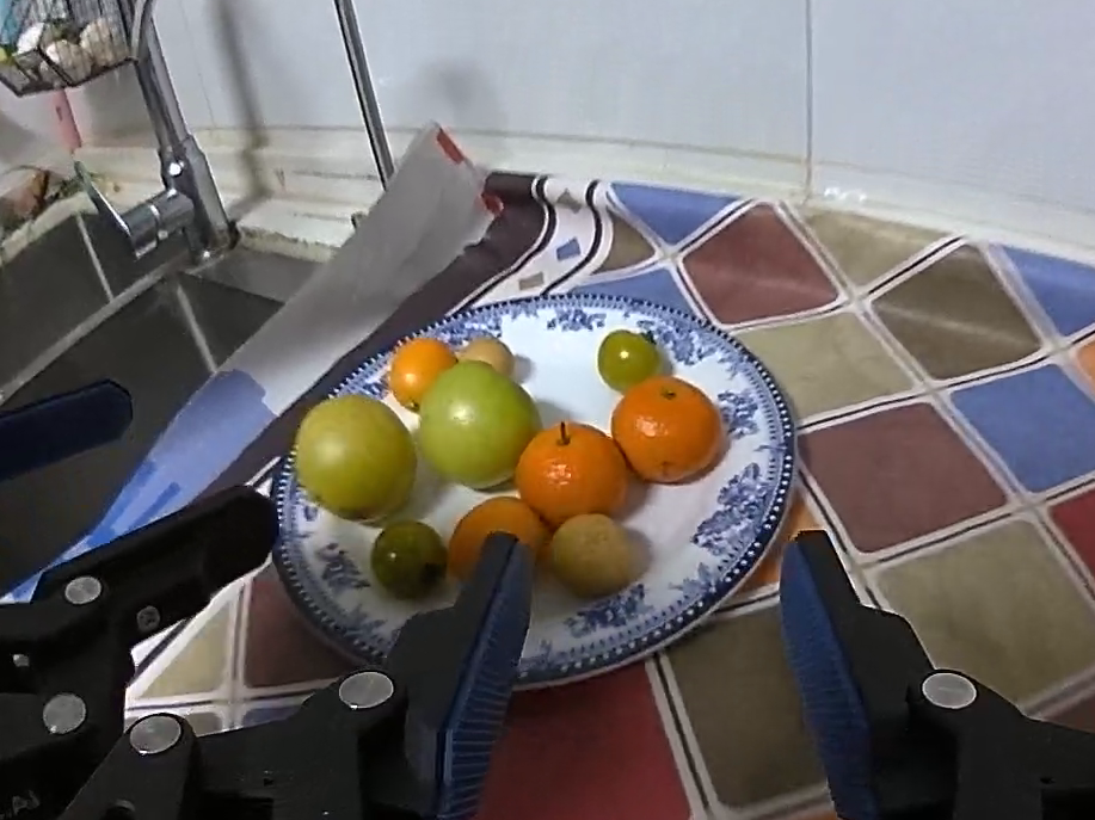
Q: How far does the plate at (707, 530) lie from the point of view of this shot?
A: Estimated at 0.255 m.
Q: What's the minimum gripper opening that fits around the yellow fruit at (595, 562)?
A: Probably around 0.028 m.
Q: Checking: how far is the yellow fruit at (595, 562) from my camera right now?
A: It's about 0.235 m away.
